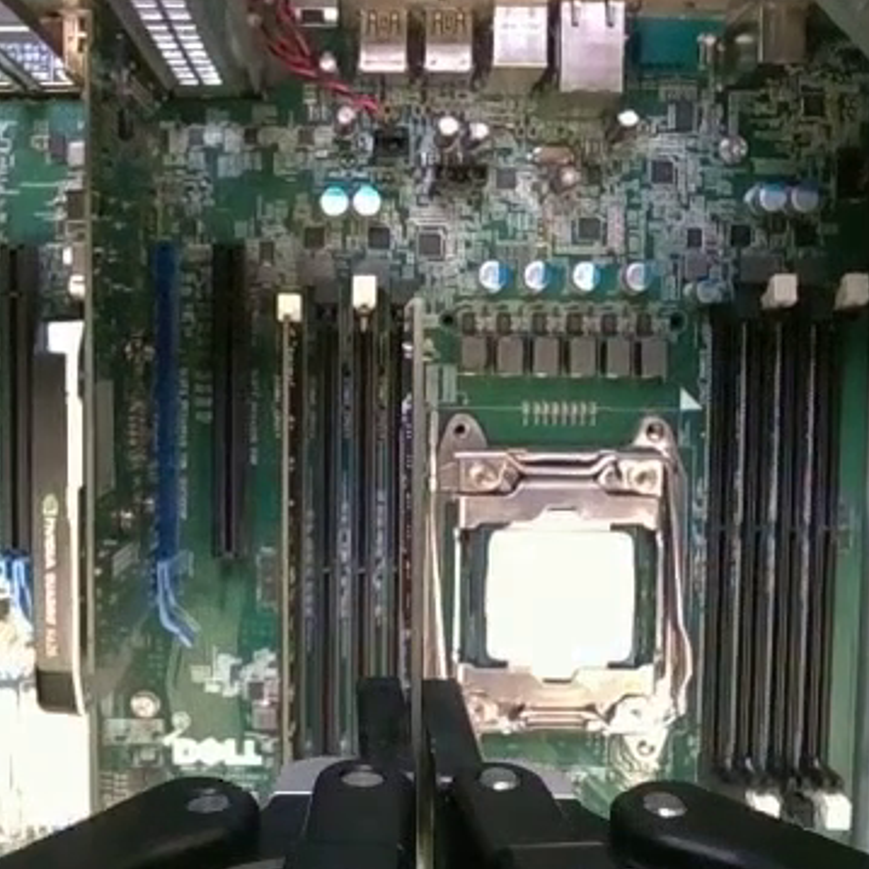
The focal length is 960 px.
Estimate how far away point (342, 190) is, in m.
0.27
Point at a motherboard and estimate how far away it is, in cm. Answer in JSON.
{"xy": [197, 415], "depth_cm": 28.0}
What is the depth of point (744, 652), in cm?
27.8
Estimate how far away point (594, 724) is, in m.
0.28
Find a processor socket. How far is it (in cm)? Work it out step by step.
Location: (562, 572)
Edges: (558, 451), (570, 729)
Apparent span = √((570 − 558)² + (729 − 451)²) = 278 px
Real span ≈ 8.2 cm
Distance = focal length × real span ÷ apparent span = 960 × 8.2 ÷ 278 = 28.3 cm
